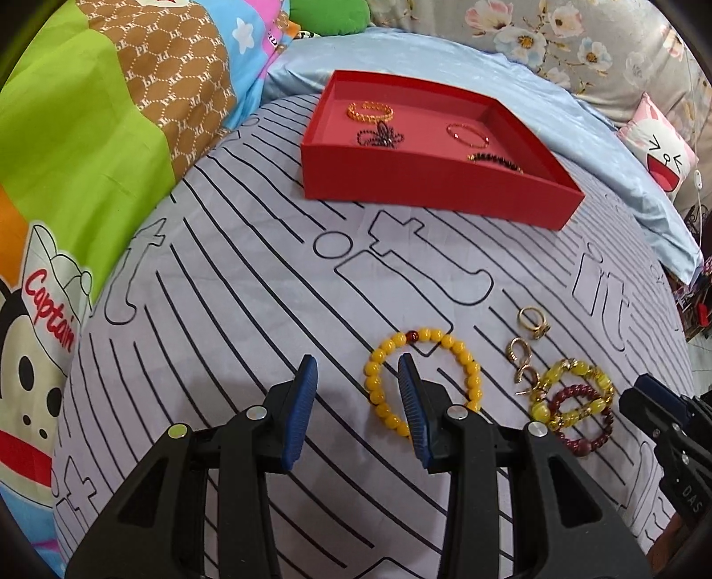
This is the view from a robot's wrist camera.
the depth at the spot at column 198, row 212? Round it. Roughly 0.19 m
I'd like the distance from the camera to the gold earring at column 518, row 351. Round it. Roughly 0.15 m
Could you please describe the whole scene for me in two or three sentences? Several pieces of jewellery, including beaded bracelets and small gold-coloured items, lie on a patterned fabric surface, with more in an open red box behind them. Colourful cartoon-print fabric is on the left, and pale blue bedding and a floral cushion or fabric are at the back. Dark gripper fingers with blue tips reach in from the bottom, and another similar gripper is partly visible at the right.
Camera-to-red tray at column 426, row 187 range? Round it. Roughly 0.19 m
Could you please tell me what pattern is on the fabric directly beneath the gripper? It has black diagonal lines and outlined shapes on a pale grey background.
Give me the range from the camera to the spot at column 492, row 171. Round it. Roughly 0.17 m
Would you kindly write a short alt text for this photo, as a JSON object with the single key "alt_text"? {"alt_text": "Robot gripper in front of beaded jewellery and an open red box on a patterned cloth"}
